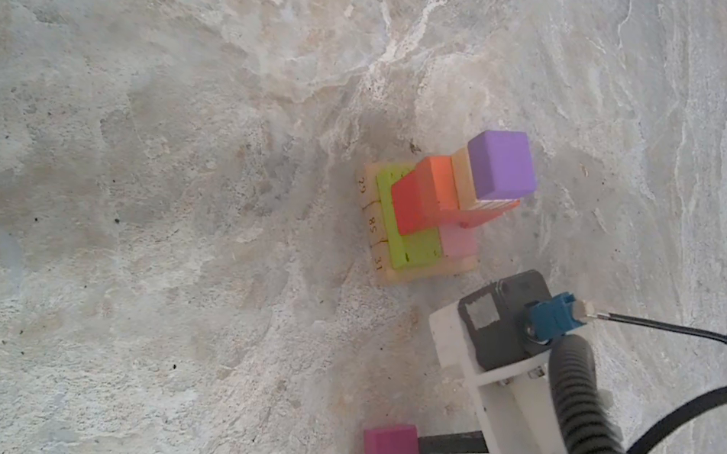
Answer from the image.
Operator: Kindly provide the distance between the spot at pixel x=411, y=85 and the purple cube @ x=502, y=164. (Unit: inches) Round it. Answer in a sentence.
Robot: The spot at pixel x=411, y=85 and the purple cube @ x=502, y=164 sit about 6 inches from each other.
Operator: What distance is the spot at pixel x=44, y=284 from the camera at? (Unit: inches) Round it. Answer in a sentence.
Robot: The spot at pixel x=44, y=284 has a depth from the camera of 10 inches.
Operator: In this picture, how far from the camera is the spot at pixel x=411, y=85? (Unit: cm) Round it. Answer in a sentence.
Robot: The z-distance from the camera to the spot at pixel x=411, y=85 is 39 centimetres.
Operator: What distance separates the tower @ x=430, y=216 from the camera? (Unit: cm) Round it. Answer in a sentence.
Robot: The tower @ x=430, y=216 is at a depth of 30 centimetres.
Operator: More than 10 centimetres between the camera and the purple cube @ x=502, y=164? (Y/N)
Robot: Y.
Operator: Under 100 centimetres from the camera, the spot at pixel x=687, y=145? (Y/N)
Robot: Y.
